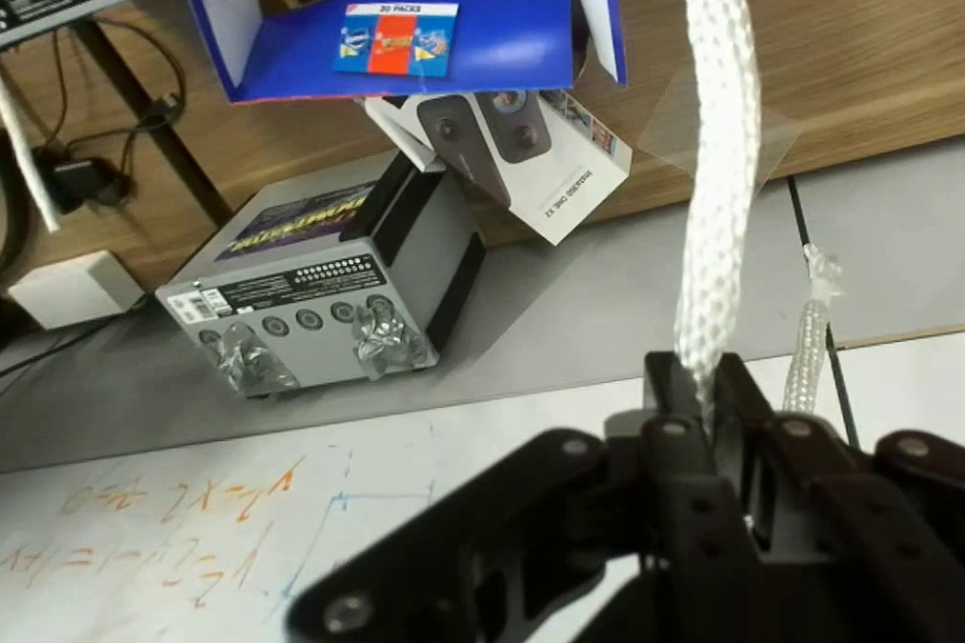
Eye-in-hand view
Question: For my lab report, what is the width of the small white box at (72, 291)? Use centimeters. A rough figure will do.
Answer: 8 centimeters

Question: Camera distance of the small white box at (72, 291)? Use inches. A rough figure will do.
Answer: 35 inches

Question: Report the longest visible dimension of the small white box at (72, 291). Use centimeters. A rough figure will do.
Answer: 15 centimeters

